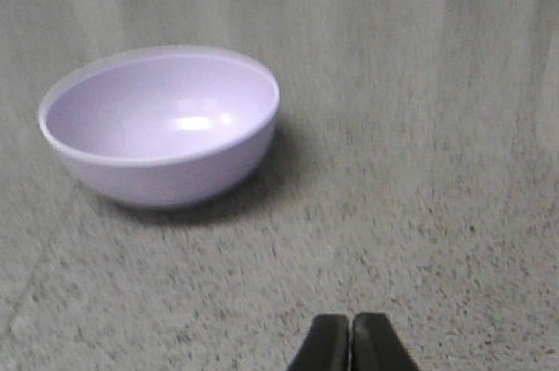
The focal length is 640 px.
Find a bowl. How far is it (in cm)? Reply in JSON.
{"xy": [160, 127], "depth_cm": 41.3}
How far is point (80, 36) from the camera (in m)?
0.553
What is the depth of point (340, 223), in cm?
36.2
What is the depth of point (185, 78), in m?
0.417
